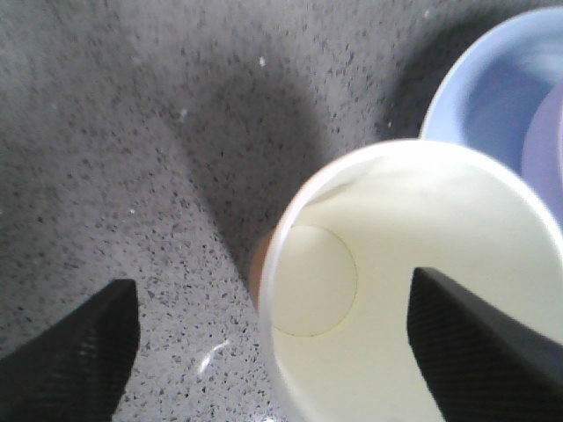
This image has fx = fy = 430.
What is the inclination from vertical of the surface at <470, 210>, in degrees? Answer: approximately 19 deg
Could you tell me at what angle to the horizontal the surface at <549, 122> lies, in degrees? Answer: approximately 83 deg
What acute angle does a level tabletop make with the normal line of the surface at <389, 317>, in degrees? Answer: approximately 6 deg
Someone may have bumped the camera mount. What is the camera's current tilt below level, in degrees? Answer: approximately 79 deg
